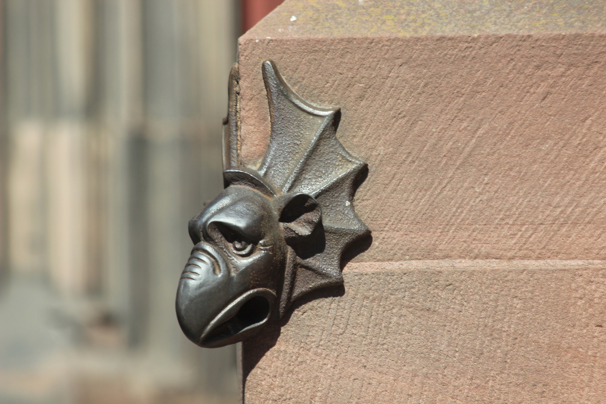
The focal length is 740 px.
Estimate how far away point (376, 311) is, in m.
0.58
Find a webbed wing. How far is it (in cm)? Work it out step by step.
Position in the image: (314, 177)
Opposite edges: (272, 62), (330, 284)
Size in the image = √((330 - 272)² + (284 - 62)²) = 229 px
Real size ≈ 17.8 cm
Depth = focal length · real size / size in the image = 740 · 17.8 / 229 = 57.5 cm
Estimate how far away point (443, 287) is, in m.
0.58
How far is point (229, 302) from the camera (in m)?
0.54
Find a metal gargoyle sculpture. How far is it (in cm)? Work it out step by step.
Position in the image: (271, 221)
Opposite edges: (215, 347), (317, 107)
Size in the image = √((317 - 215)² + (347 - 107)²) = 261 px
Real size ≈ 19.8 cm
Depth = focal length · real size / size in the image = 740 · 19.8 / 261 = 56.1 cm
